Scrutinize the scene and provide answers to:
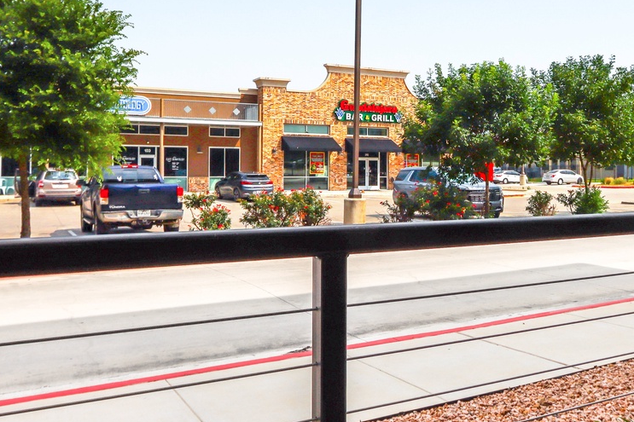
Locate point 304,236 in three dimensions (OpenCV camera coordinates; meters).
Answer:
(-0.02, 0.05, 1.65)

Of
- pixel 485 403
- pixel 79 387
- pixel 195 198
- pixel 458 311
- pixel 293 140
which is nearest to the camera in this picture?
pixel 485 403

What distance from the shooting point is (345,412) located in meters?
1.71

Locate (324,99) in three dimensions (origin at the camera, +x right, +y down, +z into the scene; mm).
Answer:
(584, -6874, 44682)

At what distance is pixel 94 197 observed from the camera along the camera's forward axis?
20812 millimetres

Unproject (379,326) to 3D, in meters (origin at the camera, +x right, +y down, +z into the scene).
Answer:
(0.67, 1.16, 7.62)

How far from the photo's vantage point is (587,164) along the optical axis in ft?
80.8

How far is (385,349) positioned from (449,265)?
5353 mm

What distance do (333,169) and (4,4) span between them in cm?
2780

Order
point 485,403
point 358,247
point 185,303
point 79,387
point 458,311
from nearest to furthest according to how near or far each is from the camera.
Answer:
point 358,247
point 485,403
point 79,387
point 458,311
point 185,303

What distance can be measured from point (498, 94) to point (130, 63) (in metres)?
10.3

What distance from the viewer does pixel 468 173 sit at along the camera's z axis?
21.7 m

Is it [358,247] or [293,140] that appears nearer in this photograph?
[358,247]

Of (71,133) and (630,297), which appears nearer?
(630,297)

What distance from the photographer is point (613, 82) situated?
23.7 metres

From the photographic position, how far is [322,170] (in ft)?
149

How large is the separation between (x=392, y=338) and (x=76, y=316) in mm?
4134

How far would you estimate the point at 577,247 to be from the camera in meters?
14.6

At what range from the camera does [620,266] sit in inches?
450

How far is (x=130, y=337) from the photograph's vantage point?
787 cm

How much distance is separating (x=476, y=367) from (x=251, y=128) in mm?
40879

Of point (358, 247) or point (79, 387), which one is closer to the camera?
point (358, 247)

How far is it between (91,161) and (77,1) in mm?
4168
